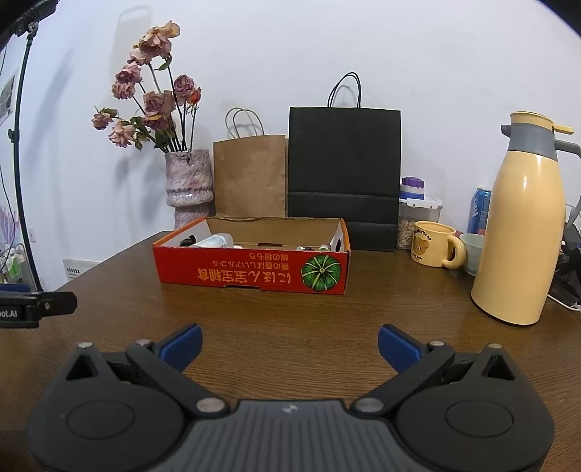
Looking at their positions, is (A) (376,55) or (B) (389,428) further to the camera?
(A) (376,55)

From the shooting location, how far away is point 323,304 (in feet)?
1.27

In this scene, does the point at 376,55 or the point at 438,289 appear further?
the point at 376,55

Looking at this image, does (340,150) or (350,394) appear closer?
(350,394)

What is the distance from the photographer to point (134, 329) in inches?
12.40

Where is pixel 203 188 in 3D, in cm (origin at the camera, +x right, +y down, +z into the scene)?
(-23.4, -19.2, 66.6)

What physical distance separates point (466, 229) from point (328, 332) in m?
0.60

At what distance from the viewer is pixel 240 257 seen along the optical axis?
15.99 inches

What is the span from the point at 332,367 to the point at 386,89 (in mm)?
670

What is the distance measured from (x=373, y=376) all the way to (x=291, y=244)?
16.54 inches

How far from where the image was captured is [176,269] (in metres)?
0.43

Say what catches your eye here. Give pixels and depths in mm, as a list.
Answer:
- box (254,271): 413 mm
- yellow thermos (523,232): 265 mm

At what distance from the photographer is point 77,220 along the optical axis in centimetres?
91.6

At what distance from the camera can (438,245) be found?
49.4 centimetres

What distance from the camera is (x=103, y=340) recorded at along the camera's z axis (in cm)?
28.4

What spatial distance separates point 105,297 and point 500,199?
656 mm

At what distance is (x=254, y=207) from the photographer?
673 mm

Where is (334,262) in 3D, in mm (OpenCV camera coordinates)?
(63, 1, 391)
